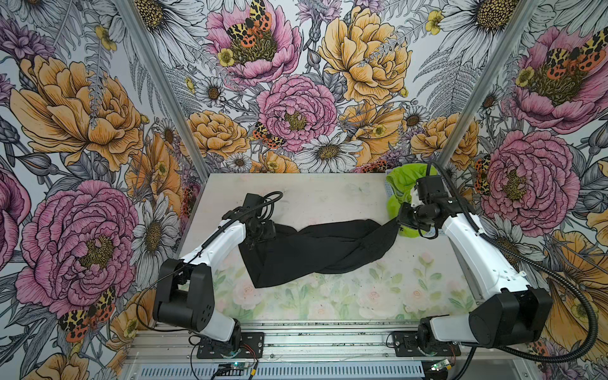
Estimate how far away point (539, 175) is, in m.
0.714
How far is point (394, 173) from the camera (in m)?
1.094
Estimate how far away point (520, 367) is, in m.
0.726
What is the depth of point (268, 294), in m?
0.858
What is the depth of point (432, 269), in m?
0.922
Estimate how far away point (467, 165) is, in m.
1.034
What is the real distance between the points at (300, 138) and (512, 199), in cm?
83.2
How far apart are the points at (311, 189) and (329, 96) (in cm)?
43.9
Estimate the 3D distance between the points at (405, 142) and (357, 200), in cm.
35.2
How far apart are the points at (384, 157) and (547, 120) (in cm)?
60.3
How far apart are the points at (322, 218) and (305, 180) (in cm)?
26.3
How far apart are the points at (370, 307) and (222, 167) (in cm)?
94.4
